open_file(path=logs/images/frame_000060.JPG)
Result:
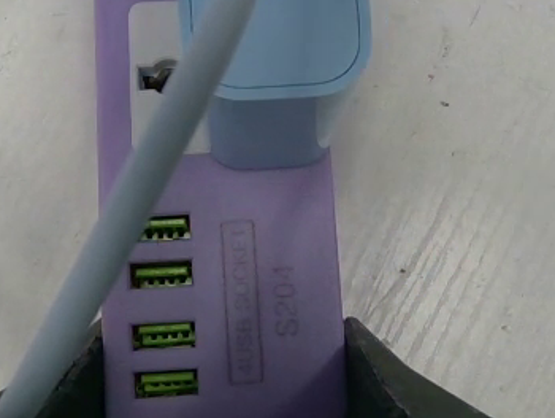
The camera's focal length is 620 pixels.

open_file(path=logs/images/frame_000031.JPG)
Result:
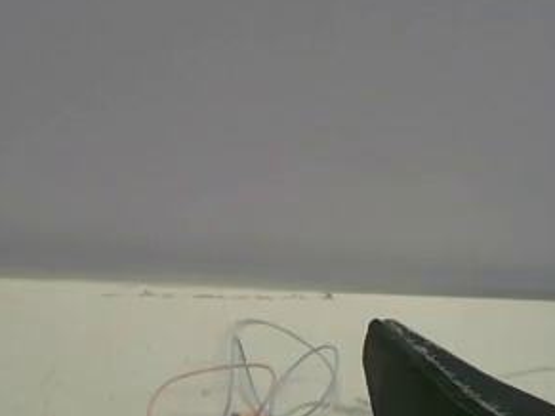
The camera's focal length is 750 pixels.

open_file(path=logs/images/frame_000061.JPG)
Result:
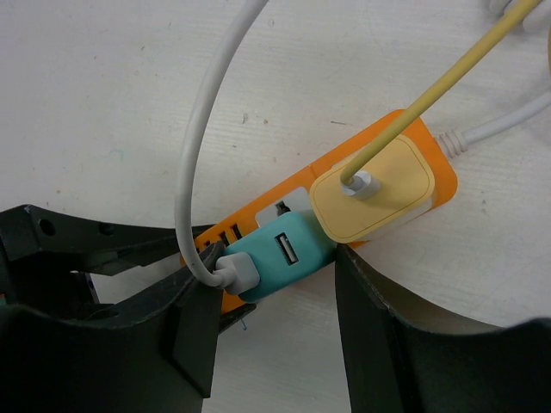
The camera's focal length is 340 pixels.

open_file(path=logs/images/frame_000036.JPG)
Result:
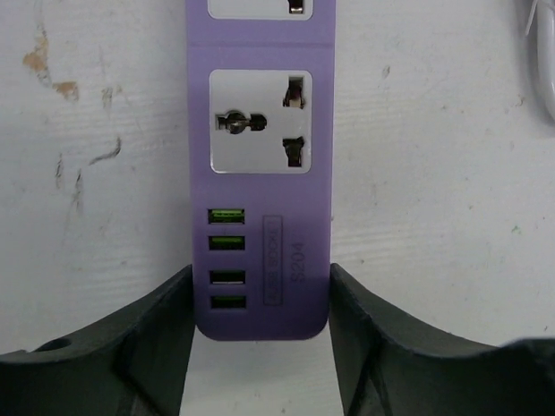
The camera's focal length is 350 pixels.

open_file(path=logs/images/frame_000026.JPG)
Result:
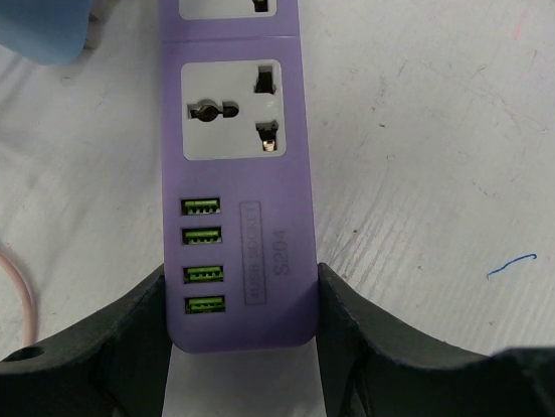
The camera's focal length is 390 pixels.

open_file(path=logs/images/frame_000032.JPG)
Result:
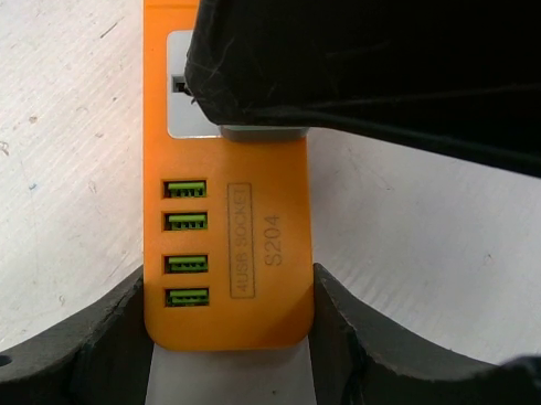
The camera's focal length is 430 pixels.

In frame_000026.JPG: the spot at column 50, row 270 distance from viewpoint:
14.7 cm
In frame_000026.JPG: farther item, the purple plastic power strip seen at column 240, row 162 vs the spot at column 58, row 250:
the spot at column 58, row 250
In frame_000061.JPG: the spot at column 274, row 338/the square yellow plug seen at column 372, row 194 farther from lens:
the spot at column 274, row 338
